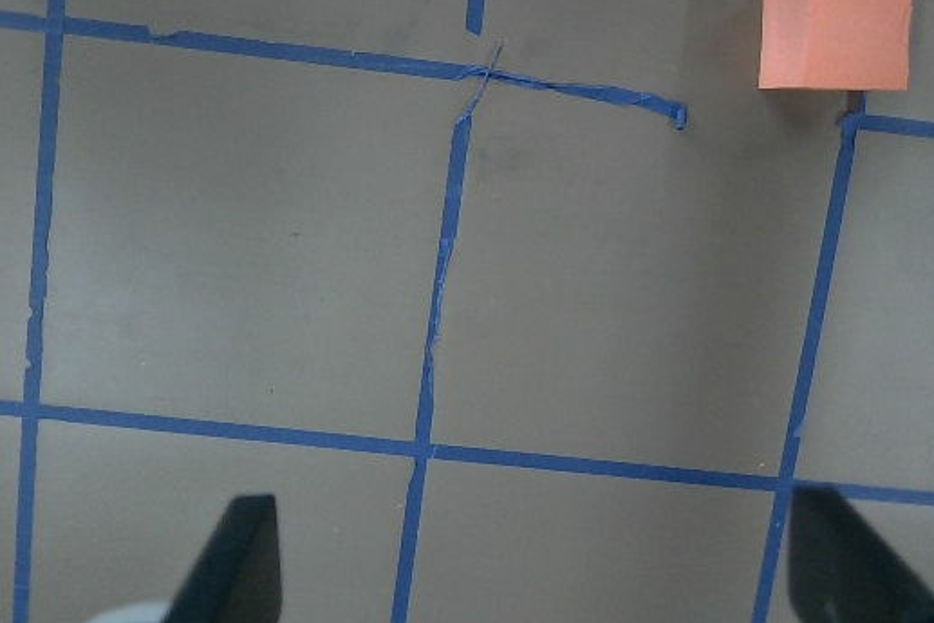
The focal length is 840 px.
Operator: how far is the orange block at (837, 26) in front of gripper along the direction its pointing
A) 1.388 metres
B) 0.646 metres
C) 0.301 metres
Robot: C) 0.301 metres
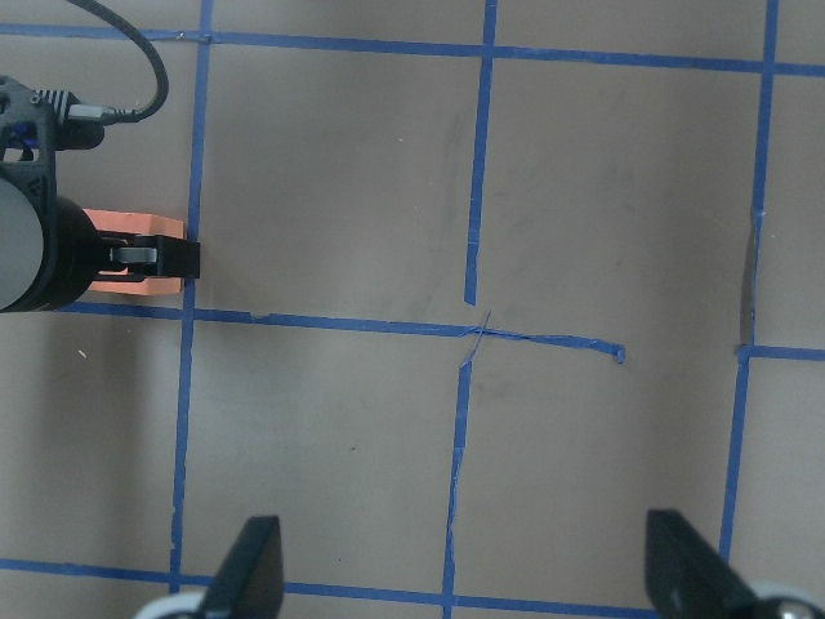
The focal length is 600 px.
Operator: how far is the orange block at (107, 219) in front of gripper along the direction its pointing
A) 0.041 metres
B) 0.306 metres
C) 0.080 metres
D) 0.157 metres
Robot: B) 0.306 metres
